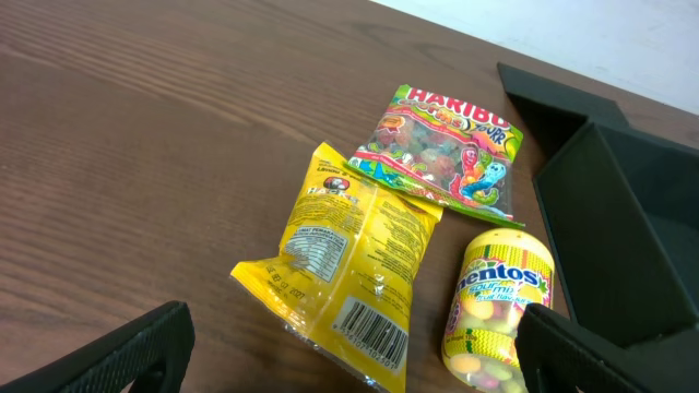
(1) need distance the surface at x=652, y=37 to the surface at x=630, y=194
Answer in centimeters. Format: JSON
Solution: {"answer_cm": 45.3}
(2) need distance the surface at x=62, y=48 to the surface at x=23, y=144
Answer in centimeters. Format: JSON
Solution: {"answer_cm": 11.9}
(3) need distance the surface at x=97, y=249 to the surface at x=216, y=100
Answer in centimeters. Format: JSON
Solution: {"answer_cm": 16.0}
(4) For this image, determine the depth of the surface at x=630, y=194. Answer in centimeters. Format: JSON
Solution: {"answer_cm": 24.7}
(5) What depth would a depth sensor at the camera report for the surface at x=652, y=37 in centimeters? Format: JSON
Solution: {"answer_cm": 53.2}
(6) Guess how far the surface at x=62, y=48 is from the lens. Answer in centimeters. Format: JSON
Solution: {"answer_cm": 30.6}
